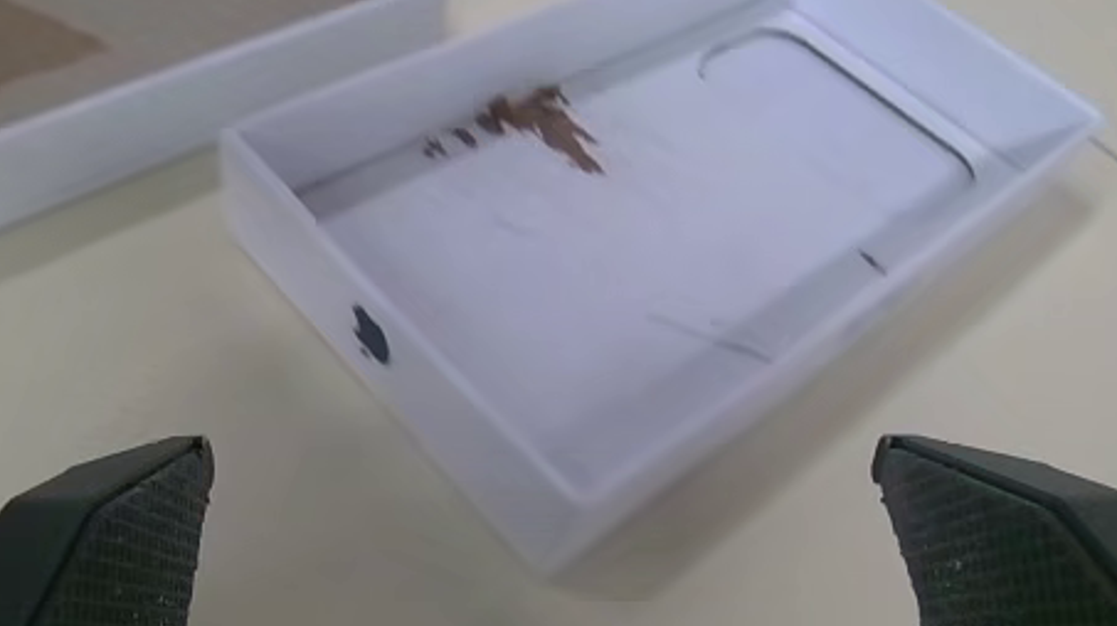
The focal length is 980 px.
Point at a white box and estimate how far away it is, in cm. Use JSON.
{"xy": [810, 134], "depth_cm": 26.2}
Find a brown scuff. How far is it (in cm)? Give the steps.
Position in the image: (541, 114)
Edge pixels: (496, 99), (596, 139)
Size in pixels = √((596 − 496)² + (139 − 99)²) = 108 px
Real size ≈ 2.7 cm
Distance = focal length × real size ÷ size in pixels = 980 × 2.7 ÷ 108 = 24.5 cm
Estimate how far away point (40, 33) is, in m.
0.236
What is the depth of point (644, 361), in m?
0.208
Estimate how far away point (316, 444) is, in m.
0.187
